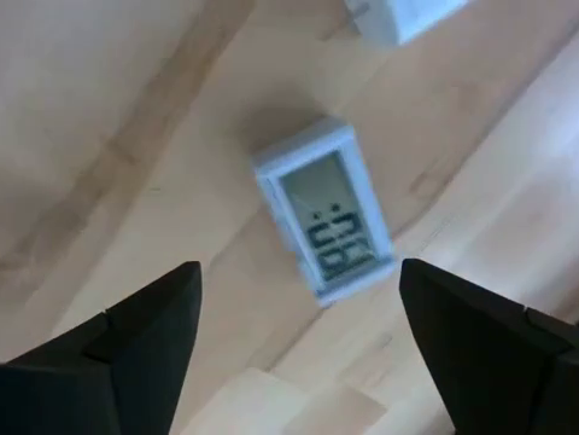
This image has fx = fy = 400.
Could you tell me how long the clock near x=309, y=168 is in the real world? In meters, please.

About 0.063 m, I think.

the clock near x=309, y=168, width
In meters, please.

Just about 0.036 m.

